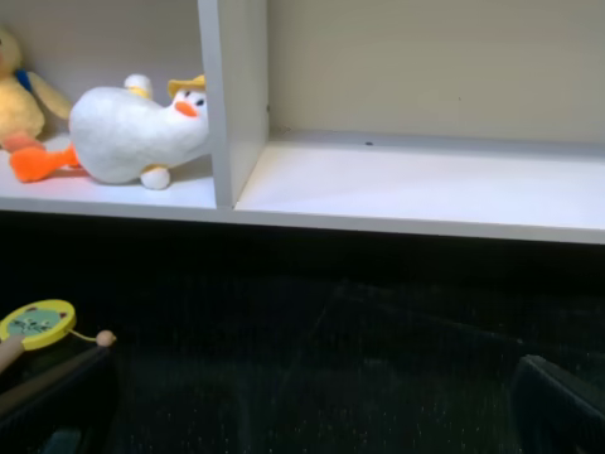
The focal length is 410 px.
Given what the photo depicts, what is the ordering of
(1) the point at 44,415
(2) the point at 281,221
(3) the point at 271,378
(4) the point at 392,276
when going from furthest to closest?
(4) the point at 392,276 > (2) the point at 281,221 > (3) the point at 271,378 > (1) the point at 44,415

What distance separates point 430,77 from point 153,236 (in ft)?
1.13

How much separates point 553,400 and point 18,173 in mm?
404

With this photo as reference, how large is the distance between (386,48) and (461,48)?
78mm

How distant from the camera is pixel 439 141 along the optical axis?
0.45m

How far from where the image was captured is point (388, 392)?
0.911 ft

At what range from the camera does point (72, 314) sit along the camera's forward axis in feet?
1.06

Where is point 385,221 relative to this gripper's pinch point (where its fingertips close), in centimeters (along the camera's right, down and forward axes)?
(5.8, -3.6, 20.7)

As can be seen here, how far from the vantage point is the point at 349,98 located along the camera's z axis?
455 mm

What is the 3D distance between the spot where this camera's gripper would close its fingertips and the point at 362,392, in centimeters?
20.0

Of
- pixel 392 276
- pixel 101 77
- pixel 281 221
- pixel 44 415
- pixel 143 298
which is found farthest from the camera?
pixel 101 77

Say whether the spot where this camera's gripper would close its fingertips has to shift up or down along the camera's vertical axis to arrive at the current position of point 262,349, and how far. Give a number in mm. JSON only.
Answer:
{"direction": "down", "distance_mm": 61}

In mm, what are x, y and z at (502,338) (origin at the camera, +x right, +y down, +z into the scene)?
(158, 88, 320)

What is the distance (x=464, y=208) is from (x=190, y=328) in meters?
0.23

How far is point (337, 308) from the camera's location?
1.152 ft

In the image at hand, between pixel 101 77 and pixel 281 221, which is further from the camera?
pixel 101 77

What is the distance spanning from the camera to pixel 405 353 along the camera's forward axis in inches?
12.11

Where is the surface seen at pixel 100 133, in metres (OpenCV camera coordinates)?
(-0.154, -0.072, 0.319)

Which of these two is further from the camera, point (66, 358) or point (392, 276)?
point (392, 276)

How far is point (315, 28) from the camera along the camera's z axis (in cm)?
42.3

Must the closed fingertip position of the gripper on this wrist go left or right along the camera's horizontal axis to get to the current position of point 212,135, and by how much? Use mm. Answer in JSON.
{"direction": "left", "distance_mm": 65}

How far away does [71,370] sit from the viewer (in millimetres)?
85

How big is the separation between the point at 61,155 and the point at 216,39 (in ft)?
0.62

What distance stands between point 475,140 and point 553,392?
0.43 meters

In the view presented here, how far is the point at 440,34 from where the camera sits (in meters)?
0.42

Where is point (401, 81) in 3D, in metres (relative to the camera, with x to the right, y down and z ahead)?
(0.107, -0.156, 0.440)

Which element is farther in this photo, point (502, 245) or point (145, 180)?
point (502, 245)
